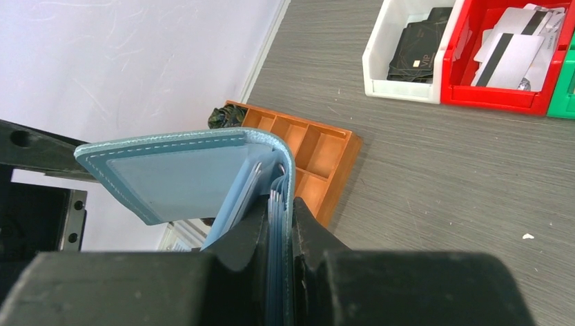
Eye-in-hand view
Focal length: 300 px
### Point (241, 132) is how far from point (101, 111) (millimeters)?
600 mm.

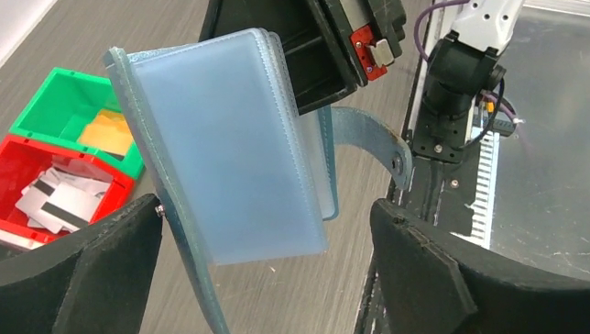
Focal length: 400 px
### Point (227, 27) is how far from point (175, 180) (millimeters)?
59 mm.

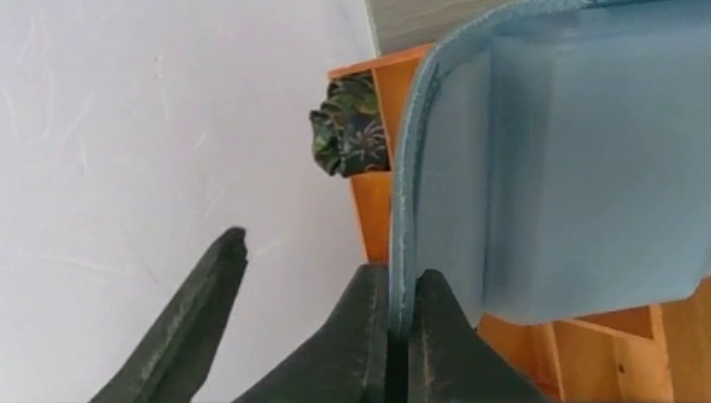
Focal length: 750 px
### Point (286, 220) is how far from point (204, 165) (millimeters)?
93 mm.

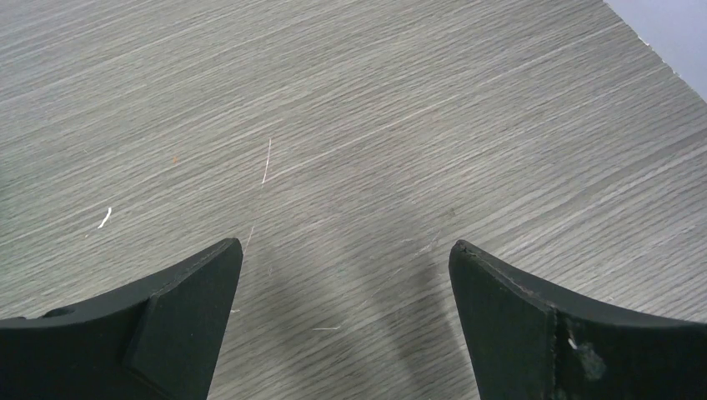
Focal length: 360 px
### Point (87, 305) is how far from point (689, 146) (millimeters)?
273 mm.

